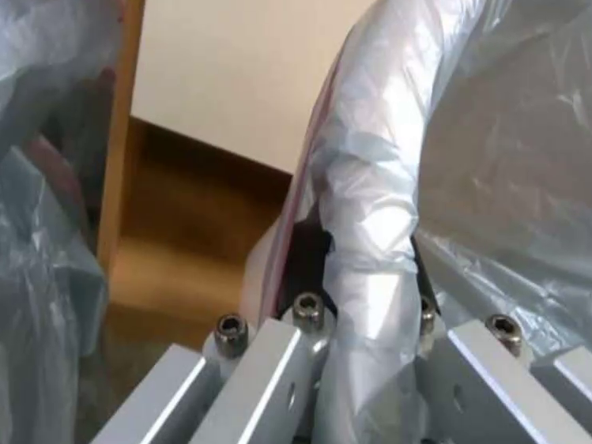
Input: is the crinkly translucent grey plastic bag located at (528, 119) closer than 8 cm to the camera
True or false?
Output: False
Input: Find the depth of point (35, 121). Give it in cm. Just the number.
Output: 39.4
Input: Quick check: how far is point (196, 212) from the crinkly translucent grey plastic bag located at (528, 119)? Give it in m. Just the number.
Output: 0.448
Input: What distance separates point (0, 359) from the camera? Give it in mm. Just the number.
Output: 261
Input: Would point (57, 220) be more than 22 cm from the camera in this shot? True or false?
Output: True
